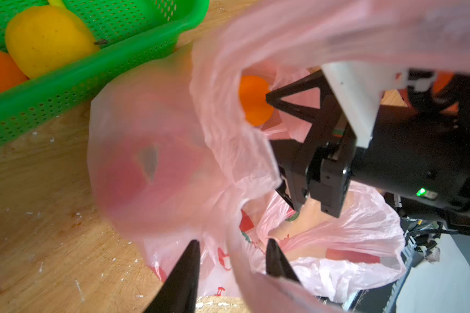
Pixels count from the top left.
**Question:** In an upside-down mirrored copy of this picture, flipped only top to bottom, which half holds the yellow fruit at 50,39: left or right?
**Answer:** Left.

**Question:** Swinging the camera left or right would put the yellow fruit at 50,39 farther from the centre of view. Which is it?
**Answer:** Right.

